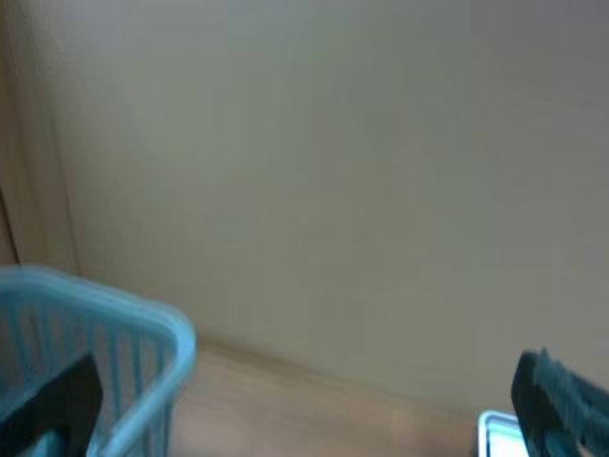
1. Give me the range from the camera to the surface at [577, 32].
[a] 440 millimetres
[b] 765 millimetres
a
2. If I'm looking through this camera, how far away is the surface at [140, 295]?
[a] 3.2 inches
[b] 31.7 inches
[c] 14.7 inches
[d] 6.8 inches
b
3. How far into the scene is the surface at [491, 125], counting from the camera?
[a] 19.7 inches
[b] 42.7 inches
a
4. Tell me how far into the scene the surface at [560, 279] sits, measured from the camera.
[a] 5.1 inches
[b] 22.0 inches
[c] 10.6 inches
b
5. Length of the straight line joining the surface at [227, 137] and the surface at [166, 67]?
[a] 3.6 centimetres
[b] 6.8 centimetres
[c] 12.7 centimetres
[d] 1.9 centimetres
c
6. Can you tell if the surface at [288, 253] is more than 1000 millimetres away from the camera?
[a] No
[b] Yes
a
